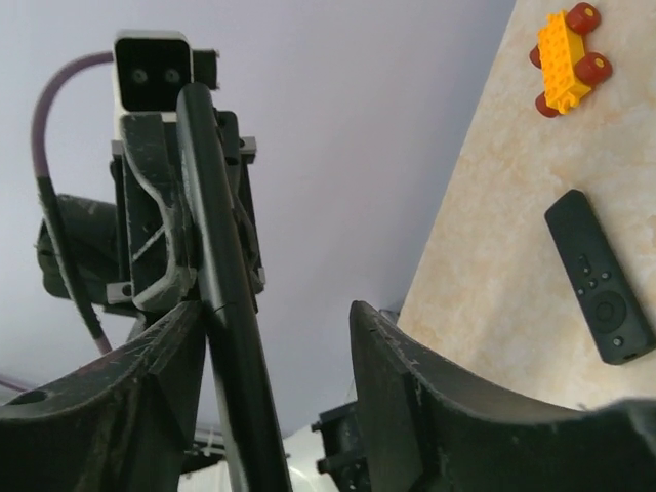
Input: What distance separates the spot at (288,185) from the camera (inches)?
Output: 25.6
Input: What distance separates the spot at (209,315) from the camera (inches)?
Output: 5.0
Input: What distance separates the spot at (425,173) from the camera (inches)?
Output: 27.0
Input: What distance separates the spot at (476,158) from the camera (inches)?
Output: 22.9
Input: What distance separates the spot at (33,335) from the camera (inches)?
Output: 25.3
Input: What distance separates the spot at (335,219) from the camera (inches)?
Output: 26.8
